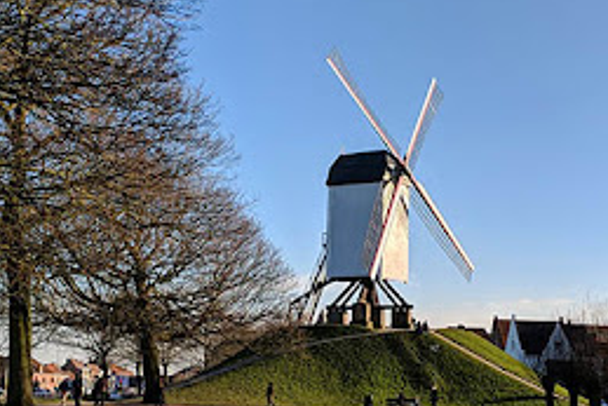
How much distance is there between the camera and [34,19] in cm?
1218

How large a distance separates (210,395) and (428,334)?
18.3 metres

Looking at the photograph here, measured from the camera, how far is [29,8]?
13.2 meters

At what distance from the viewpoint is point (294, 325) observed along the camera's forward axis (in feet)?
224

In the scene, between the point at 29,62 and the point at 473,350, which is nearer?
the point at 29,62

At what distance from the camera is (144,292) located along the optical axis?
131 ft

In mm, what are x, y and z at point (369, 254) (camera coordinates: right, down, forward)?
(4782, 3755, 77566)

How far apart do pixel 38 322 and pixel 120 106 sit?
2834 centimetres

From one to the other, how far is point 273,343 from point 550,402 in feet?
68.8

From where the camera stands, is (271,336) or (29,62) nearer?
(29,62)

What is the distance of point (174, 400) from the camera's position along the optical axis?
6175 centimetres

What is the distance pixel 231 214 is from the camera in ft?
168

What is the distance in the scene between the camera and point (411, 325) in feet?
257

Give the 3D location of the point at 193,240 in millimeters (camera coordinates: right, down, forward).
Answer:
(-4346, 1496, 42669)

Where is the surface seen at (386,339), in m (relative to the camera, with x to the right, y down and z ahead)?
(5.62, 9.30, 72.93)

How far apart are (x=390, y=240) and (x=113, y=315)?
147 feet

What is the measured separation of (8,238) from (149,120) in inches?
194

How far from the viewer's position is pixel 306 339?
2851 inches

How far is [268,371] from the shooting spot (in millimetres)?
67046

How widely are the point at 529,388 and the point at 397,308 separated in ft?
48.6
